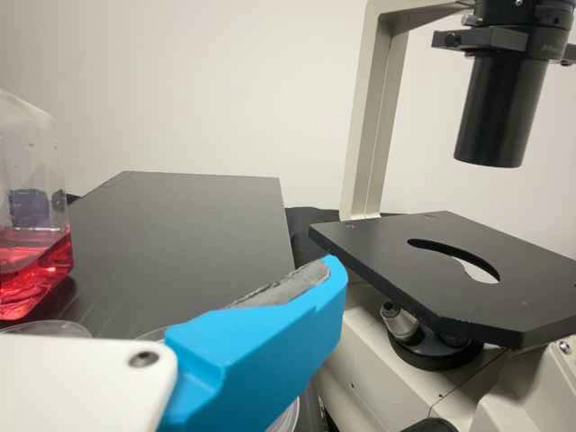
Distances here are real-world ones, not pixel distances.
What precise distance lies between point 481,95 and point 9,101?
29.7cm

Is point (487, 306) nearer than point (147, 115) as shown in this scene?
Yes

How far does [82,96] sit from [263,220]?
759mm

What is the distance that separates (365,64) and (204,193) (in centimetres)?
27.1

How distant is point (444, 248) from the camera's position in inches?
13.37

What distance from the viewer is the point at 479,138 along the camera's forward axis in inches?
10.59

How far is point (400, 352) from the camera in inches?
12.66

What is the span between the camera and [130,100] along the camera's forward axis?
0.961 m

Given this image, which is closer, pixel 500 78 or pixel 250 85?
pixel 500 78

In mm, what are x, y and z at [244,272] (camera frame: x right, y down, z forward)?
(-36, 47, 319)

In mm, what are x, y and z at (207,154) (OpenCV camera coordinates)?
(-208, -156, 1003)

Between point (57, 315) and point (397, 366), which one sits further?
point (397, 366)

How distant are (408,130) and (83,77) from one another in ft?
2.613

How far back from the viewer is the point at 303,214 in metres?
1.031

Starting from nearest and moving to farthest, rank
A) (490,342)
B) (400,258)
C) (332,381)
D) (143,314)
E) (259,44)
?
1. (490,342)
2. (143,314)
3. (400,258)
4. (332,381)
5. (259,44)

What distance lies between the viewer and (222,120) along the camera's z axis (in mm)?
975

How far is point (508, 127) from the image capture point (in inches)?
10.24

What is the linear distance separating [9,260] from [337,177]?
85.8 centimetres

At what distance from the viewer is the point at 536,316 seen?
23.6 centimetres

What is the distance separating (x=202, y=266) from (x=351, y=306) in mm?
155

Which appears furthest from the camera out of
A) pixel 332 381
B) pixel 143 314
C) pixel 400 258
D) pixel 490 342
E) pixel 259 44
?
pixel 259 44

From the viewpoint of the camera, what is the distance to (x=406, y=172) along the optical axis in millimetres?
1012

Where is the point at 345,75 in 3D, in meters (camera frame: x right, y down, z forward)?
(0.135, -0.336, 0.944)
